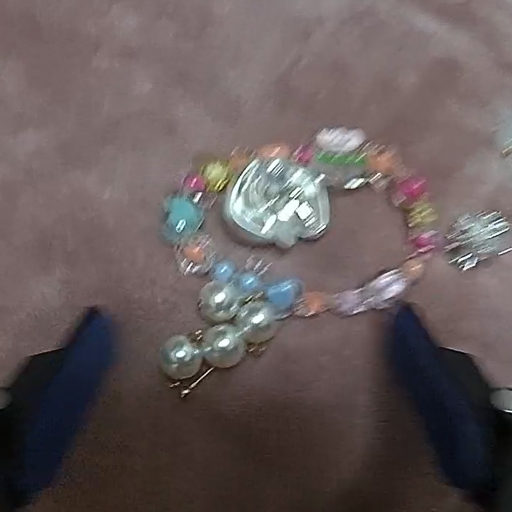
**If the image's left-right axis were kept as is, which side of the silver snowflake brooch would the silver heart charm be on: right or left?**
left

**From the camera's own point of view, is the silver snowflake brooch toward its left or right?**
right

